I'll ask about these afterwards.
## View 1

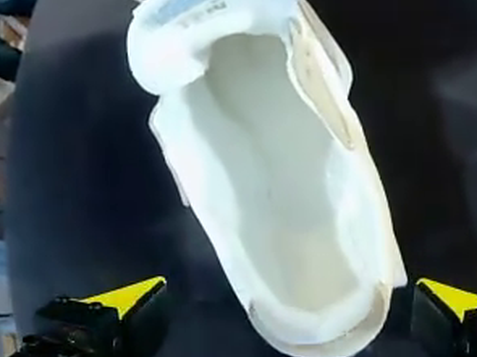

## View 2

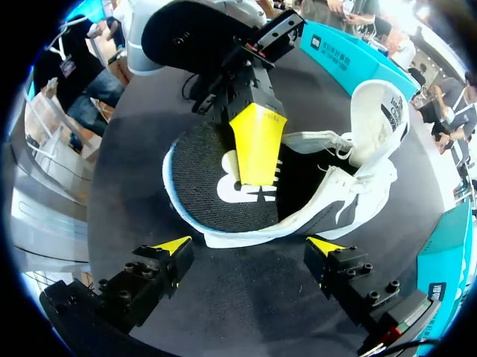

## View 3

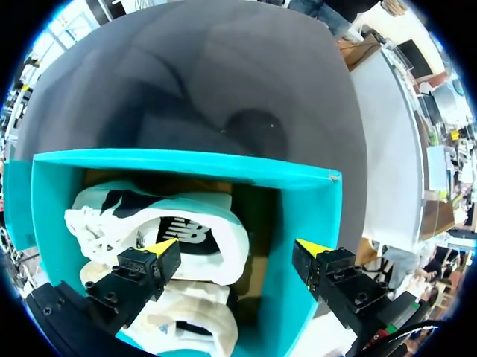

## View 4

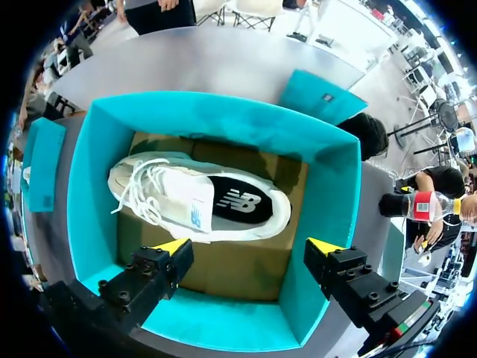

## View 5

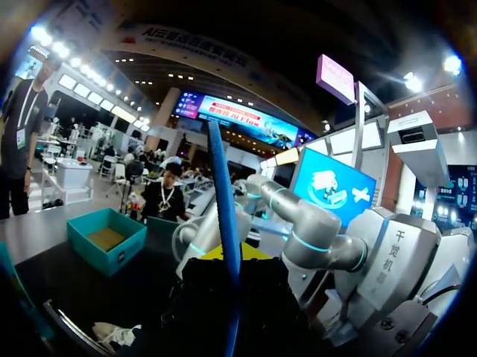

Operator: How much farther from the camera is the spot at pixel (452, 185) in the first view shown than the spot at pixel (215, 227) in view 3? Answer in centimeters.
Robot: 7 cm
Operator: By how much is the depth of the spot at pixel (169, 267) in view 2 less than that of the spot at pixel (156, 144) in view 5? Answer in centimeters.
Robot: 595 cm
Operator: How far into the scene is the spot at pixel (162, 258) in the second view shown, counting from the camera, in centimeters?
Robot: About 6 cm
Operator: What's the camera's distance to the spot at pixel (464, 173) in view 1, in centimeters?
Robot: About 20 cm
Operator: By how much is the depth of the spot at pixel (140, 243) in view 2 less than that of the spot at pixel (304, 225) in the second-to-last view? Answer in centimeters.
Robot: 8 cm
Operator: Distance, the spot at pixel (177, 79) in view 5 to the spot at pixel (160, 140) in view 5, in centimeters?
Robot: About 281 cm
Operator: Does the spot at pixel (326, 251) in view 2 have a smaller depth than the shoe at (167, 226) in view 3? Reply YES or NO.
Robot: YES
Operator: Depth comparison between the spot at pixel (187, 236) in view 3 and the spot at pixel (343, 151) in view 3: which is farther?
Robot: The spot at pixel (343, 151) in view 3
